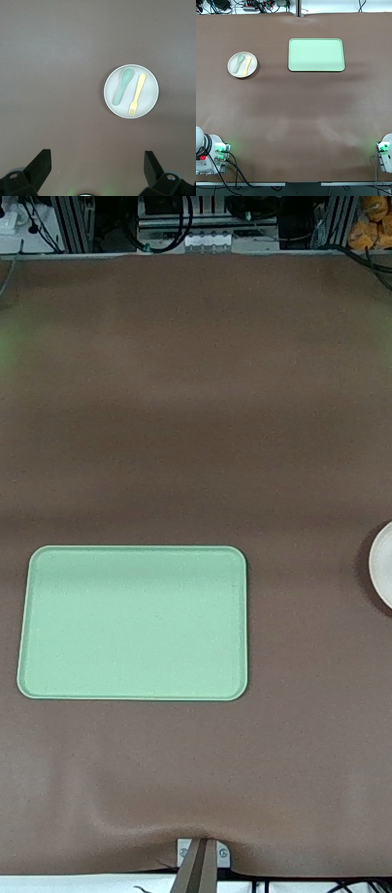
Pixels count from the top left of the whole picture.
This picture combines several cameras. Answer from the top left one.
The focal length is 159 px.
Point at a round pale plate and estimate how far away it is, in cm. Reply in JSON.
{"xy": [150, 87], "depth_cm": 59.2}
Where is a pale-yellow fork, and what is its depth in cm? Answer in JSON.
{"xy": [136, 94], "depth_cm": 59.3}
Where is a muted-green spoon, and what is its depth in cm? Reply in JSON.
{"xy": [123, 85], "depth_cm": 58.3}
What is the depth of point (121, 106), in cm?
60.8
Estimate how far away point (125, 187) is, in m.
0.674
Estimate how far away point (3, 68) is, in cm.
58.6
